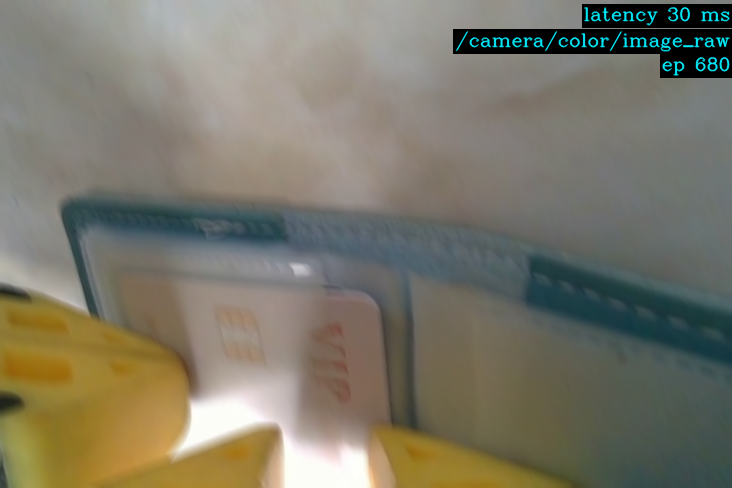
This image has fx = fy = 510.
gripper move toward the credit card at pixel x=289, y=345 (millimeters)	left: 7, then up: 19, then forward: 6
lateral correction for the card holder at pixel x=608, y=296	right
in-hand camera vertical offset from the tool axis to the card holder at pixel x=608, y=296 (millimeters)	up: 38
